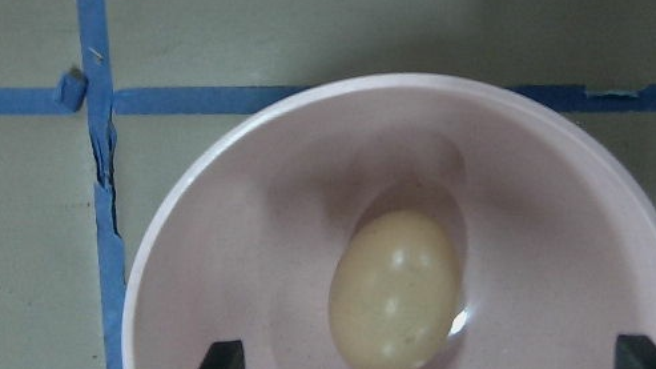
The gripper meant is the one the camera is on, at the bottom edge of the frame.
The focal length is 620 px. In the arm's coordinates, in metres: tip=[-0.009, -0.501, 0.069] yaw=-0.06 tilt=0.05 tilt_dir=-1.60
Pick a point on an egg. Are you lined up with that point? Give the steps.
Egg: pixel (395, 279)
Where the gripper would land: (417, 301)
Offset right in the image ≈ -0.006 m
Offset up in the image ≈ 0.007 m
Image right, in the arm's axes = (cos(yaw), sin(yaw)) = (cos(-0.06), sin(-0.06)) = (0.998, -0.060)
Image up, in the arm's axes = (-sin(yaw), cos(yaw)) = (0.060, 0.998)
Move = offset right * image right + offset up * image up = -0.006 * (0.998, -0.060) + 0.007 * (0.060, 0.998) = (-0.006, 0.007) m
Target = tip + move = (-0.009, -0.501) + (-0.006, 0.007) = (-0.015, -0.494) m
Distance to move = sqrt((-0.006)^2 + 0.007^2) = 0.009 m
Lined up (within 0.02 m)? 0.009 < 0.02, so yes
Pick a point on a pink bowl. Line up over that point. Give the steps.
Pink bowl: pixel (570, 264)
Where the gripper would land: (417, 301)
Offset right in the image ≈ 0.049 m
Offset up in the image ≈ 0.010 m
Image right, in the arm's axes = (cos(yaw), sin(yaw)) = (cos(-0.06), sin(-0.06)) = (0.998, -0.060)
Image up, in the arm's axes = (-sin(yaw), cos(yaw)) = (0.060, 0.998)
Move = offset right * image right + offset up * image up = 0.049 * (0.998, -0.060) + 0.010 * (0.060, 0.998) = (0.050, 0.007) m
Target = tip + move = (-0.009, -0.501) + (0.050, 0.007) = (0.041, -0.494) m
Distance to move = sqrt(0.050^2 + 0.007^2) = 0.050 m
Lined up before moving (within 0.02 m)? 0.050 >= 0.02, so no
